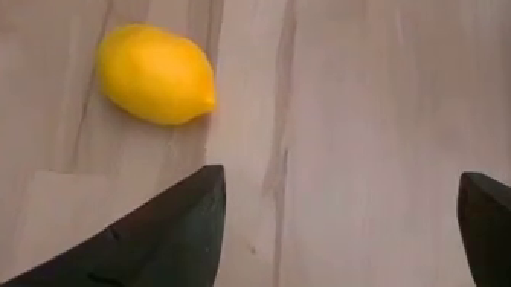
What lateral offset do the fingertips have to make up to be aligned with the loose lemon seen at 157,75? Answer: From here, 0.085 m left.
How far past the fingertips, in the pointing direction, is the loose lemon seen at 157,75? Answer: The loose lemon seen at 157,75: 0.147 m.
